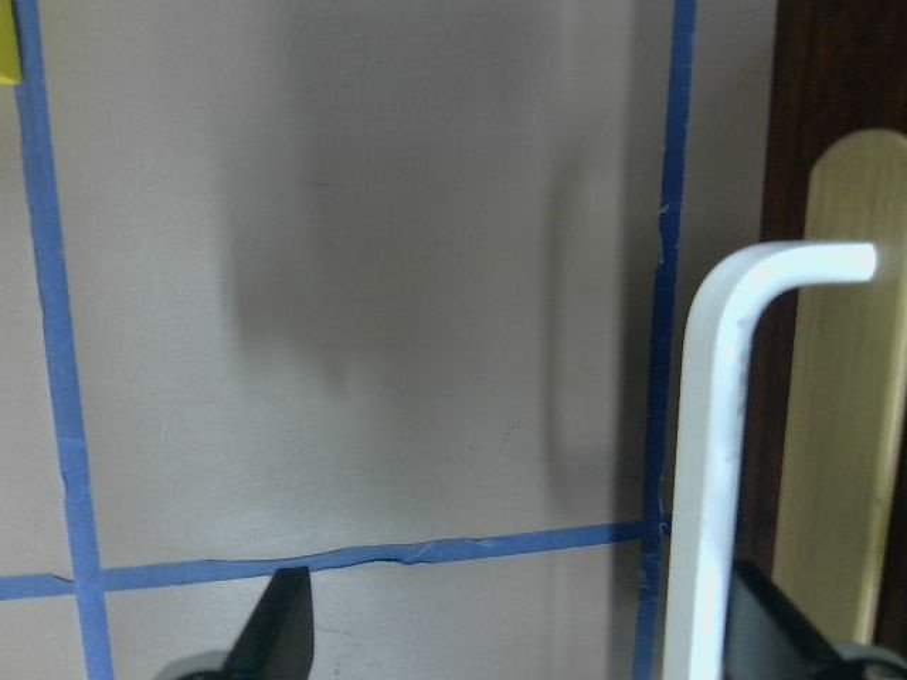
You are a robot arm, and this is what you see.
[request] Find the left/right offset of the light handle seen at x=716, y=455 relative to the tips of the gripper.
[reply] Right by 54 mm
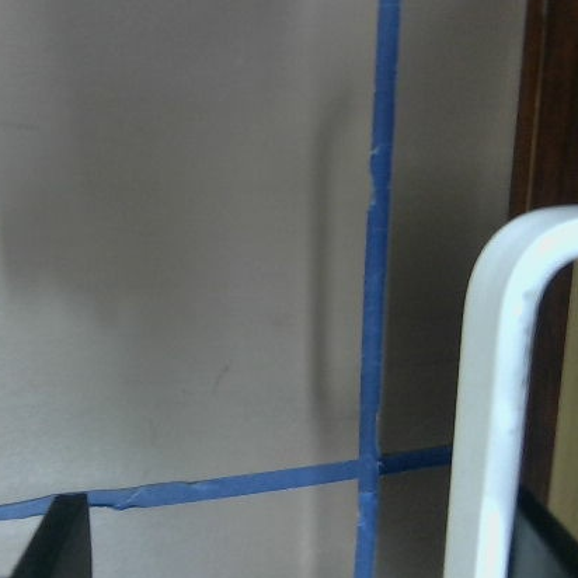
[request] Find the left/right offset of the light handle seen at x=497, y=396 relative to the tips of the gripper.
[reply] Right by 49 mm
